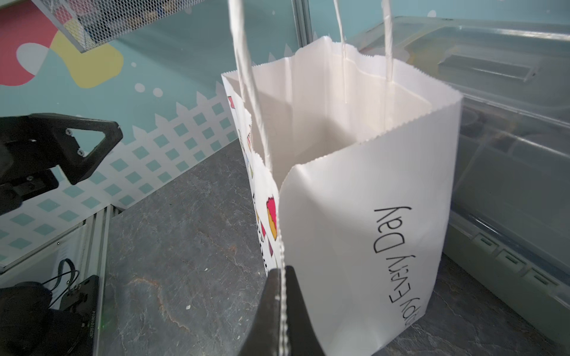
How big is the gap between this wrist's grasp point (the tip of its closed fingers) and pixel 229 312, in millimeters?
292

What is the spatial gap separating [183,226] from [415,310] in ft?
1.461

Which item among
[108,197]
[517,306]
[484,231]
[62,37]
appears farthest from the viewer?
[108,197]

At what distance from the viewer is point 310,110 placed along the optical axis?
0.771 feet

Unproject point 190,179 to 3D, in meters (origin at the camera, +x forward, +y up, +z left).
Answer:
(0.564, -0.018, 0.256)

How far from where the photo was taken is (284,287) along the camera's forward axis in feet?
0.258

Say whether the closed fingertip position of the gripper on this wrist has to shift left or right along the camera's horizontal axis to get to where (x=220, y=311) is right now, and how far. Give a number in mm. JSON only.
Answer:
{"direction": "left", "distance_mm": 99}

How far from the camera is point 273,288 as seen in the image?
3.13 inches

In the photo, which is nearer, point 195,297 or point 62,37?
point 195,297

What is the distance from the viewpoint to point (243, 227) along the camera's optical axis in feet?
1.374

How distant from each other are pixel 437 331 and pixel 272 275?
0.296 meters

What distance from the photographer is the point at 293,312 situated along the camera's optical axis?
0.226 ft

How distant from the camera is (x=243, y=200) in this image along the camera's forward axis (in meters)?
0.464

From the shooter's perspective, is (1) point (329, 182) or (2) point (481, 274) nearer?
(1) point (329, 182)

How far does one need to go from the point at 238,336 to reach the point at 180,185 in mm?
388

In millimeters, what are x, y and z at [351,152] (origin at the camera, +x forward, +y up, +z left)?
(91, 9, -32)

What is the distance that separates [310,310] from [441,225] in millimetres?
100

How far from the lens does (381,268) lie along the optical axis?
0.132 meters

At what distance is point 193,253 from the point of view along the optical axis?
0.411 m

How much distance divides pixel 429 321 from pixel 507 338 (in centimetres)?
7.5

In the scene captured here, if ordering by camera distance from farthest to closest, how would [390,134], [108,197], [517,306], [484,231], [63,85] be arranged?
[108,197] > [63,85] > [517,306] > [484,231] > [390,134]

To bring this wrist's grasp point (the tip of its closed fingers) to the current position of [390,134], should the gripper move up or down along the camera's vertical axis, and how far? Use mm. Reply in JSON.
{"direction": "up", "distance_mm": 67}

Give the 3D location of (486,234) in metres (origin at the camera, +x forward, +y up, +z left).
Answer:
(0.206, -0.060, -0.213)

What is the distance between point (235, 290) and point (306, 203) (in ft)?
1.033

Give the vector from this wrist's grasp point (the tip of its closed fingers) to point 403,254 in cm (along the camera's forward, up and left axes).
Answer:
(3.6, 0.0, -8.0)

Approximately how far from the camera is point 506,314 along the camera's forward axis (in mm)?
244

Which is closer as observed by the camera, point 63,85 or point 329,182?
point 329,182
